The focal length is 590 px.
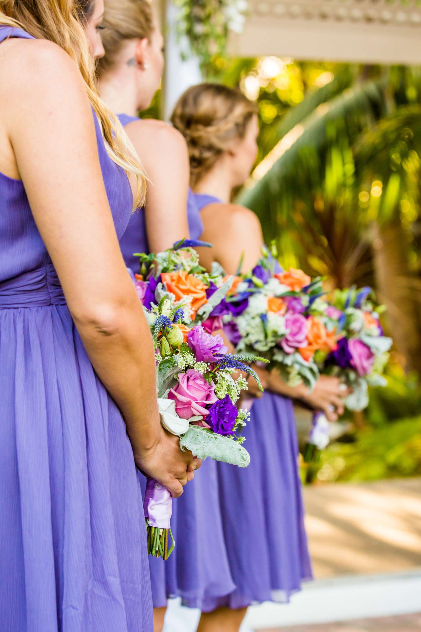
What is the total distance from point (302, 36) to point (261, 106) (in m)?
8.38

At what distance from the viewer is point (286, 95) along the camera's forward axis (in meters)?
11.3

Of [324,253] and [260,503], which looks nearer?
[260,503]

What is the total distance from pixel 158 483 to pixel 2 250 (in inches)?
23.3

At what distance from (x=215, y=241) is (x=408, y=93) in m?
5.38

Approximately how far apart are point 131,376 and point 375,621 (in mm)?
2630

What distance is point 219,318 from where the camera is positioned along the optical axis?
1720mm

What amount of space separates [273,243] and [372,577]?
2211 millimetres

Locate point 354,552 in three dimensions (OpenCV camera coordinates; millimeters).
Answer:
(949, 1557, 3916)

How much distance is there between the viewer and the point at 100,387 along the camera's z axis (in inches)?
44.5

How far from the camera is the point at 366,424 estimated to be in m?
7.39

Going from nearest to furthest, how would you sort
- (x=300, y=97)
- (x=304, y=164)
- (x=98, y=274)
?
(x=98, y=274) < (x=304, y=164) < (x=300, y=97)

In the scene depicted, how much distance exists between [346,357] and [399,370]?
6532mm

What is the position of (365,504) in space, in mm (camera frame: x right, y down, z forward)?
(1302, 1580, 4973)

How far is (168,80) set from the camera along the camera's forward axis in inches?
121

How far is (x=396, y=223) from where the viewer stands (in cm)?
741

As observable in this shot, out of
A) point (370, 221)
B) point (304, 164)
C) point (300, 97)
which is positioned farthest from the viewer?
point (300, 97)

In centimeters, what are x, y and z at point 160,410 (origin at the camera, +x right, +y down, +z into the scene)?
(-10, 20, 123)

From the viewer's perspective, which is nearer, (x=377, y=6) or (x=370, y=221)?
(x=377, y=6)

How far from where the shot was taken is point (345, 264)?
8.50 meters

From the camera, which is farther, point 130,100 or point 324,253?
point 324,253

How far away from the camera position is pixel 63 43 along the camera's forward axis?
111 cm

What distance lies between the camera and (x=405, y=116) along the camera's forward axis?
566cm
